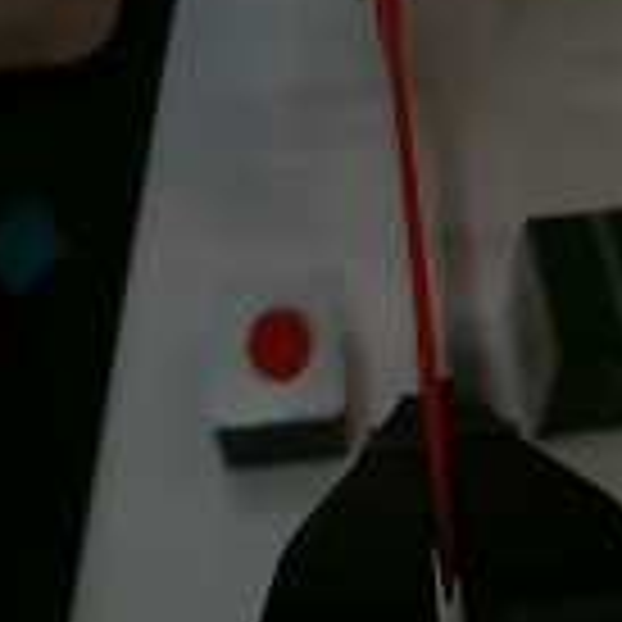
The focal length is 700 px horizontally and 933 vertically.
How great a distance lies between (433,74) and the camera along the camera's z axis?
26.5 cm

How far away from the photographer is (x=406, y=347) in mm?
209

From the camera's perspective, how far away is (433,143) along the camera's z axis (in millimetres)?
249

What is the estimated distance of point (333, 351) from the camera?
7.49 inches

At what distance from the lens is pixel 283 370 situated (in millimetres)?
189

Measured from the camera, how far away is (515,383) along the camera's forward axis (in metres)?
0.20

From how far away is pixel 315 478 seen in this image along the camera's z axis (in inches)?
7.68

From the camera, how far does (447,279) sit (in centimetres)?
22.2
